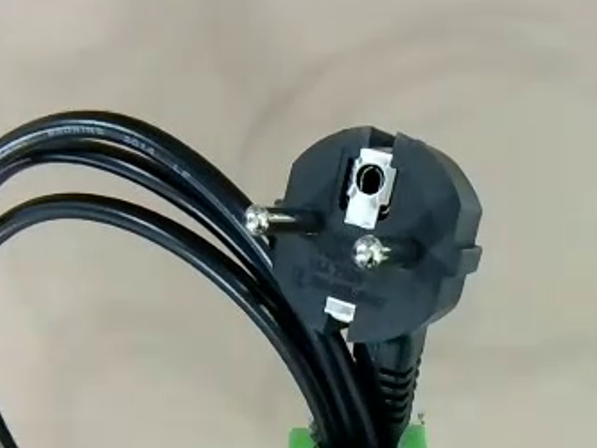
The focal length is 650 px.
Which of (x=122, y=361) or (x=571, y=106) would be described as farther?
(x=122, y=361)

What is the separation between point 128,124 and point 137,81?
0.158 metres

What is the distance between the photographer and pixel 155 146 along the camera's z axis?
13.5 cm

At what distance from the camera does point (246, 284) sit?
13.2 cm

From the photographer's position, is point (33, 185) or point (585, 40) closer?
point (585, 40)

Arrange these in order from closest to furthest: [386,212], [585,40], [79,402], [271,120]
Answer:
1. [386,212]
2. [585,40]
3. [271,120]
4. [79,402]

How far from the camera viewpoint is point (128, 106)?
28.8 centimetres

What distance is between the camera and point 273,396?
31.1cm

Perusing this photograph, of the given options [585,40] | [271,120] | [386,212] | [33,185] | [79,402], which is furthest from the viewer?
[79,402]

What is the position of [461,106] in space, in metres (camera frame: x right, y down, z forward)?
(0.066, -0.049, 0.259)

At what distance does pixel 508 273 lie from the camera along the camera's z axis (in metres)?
0.273

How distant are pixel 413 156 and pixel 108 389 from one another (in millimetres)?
269

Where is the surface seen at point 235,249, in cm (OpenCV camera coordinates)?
(-1.3, 0.5, 13.1)

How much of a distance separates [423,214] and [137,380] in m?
0.252

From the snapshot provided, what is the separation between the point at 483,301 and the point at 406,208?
0.596 ft

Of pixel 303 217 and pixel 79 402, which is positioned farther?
pixel 79 402

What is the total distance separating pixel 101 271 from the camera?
12.28 inches

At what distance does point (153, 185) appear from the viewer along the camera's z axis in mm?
138

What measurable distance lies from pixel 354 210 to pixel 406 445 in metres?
0.052

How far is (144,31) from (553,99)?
17.8 cm

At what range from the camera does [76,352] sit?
1.076 ft

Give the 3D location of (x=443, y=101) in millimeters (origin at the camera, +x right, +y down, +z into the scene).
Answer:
(59, -51, 260)

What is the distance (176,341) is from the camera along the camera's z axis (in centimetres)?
31.4
